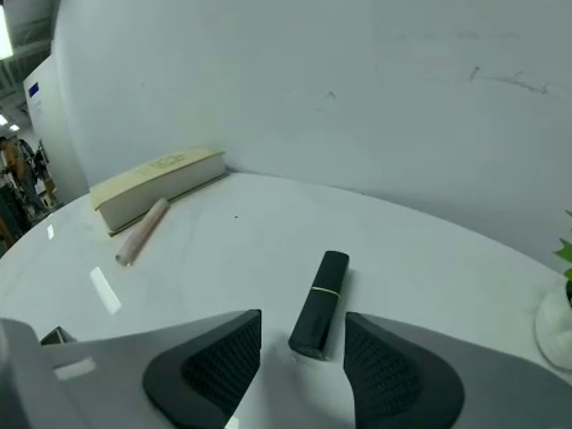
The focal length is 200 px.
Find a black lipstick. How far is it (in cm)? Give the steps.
Pixel: (319, 304)
Endpoints: (305, 299), (336, 307)
Size in pixels = sqrt((336 - 305)^2 + (307 - 299)^2) = 32 px
Physical size: about 1.9 cm
Distance from the camera = focal length * physical size / size in pixels = 200 * 1.9 / 32 = 11.9 cm
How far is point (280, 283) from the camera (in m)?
0.155
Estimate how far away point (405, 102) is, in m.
0.191
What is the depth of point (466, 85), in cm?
15.1
